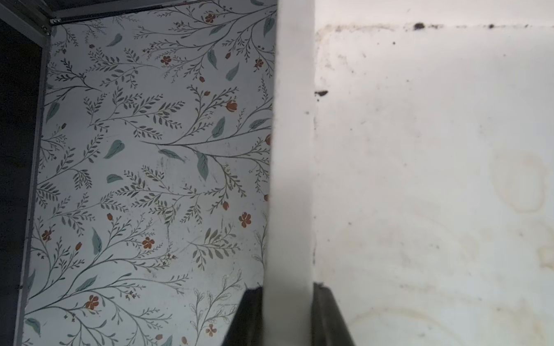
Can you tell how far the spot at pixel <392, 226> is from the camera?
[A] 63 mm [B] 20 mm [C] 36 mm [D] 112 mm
[D]
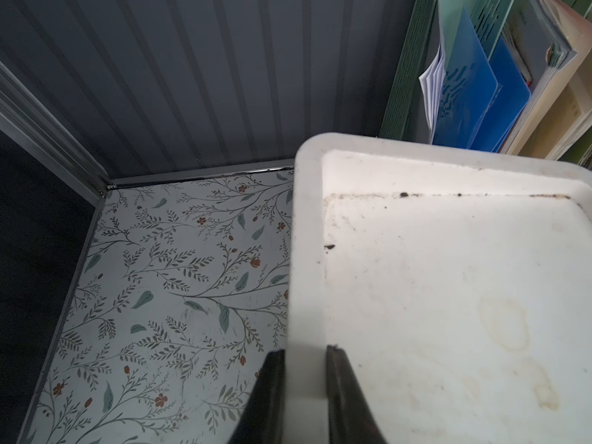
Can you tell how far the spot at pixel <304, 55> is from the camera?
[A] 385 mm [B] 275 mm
[A]
